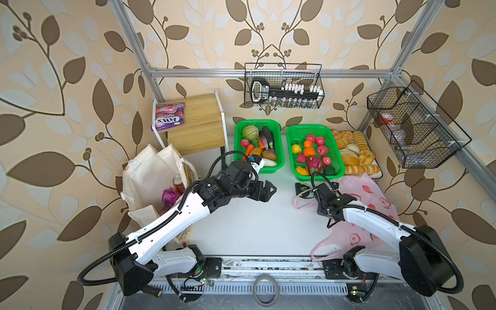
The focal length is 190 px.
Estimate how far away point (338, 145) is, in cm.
110.6
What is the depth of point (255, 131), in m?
1.127
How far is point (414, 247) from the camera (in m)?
0.413
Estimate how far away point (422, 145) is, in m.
0.744
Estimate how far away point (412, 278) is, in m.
0.431
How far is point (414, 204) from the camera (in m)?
0.830
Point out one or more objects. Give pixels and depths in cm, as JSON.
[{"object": "orange tangerine", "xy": [309, 151], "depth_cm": 106.2}, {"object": "yellow lemon", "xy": [296, 149], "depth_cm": 109.1}, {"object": "red apple", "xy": [322, 150], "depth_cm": 106.8}, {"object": "green cabbage", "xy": [250, 132], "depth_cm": 111.7}, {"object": "black wire side basket", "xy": [421, 135], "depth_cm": 73.8}]
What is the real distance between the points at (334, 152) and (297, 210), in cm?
38.5
